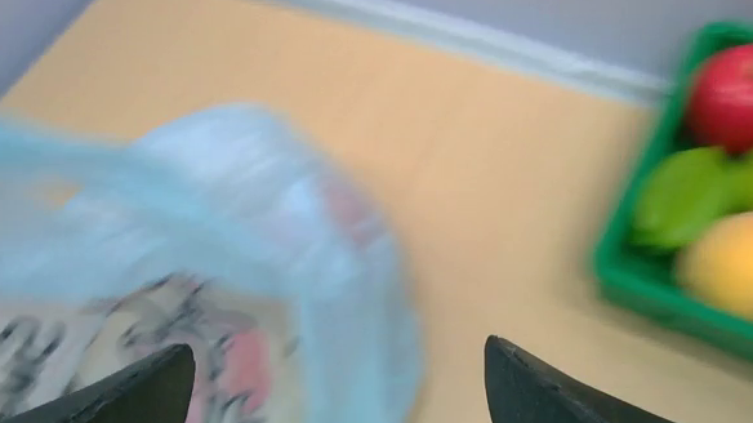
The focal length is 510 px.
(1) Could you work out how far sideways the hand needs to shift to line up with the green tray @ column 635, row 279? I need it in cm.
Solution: 18.2 cm to the right
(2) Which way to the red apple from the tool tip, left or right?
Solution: right
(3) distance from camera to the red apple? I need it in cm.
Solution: 35.8 cm
